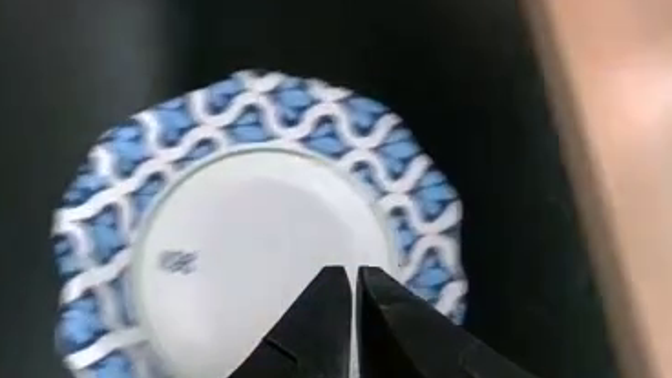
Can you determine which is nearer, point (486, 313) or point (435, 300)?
point (435, 300)

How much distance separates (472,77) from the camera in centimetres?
35.6

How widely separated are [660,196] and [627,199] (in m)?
0.010

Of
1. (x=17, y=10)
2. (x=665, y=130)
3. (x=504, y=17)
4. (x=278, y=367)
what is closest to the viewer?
(x=278, y=367)

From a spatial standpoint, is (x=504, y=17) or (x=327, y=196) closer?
(x=327, y=196)

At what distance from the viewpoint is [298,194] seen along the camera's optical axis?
11.97 inches

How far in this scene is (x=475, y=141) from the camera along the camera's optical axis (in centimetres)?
33.9

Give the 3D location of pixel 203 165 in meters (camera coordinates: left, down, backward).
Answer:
(0.067, -0.012, -0.298)

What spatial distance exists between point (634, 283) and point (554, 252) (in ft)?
0.536

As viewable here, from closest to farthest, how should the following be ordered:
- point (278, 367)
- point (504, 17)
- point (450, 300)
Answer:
point (278, 367) < point (450, 300) < point (504, 17)

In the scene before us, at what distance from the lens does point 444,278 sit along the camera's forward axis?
26.5 cm

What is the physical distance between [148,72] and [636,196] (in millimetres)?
251

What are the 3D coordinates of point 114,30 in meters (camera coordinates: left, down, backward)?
(0.125, -0.090, -0.332)

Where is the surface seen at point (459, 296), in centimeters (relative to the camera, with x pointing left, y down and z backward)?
(-5.3, 4.7, -26.1)

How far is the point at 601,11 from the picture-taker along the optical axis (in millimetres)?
195

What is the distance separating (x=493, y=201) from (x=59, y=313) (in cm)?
22.7

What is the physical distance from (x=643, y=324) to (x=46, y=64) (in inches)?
11.99

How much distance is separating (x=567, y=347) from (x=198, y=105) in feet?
0.714

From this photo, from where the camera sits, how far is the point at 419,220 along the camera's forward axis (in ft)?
0.932

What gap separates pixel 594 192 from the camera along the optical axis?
17.4cm

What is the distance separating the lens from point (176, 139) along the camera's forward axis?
0.934ft

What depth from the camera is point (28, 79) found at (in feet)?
1.026

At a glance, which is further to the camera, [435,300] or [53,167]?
[53,167]
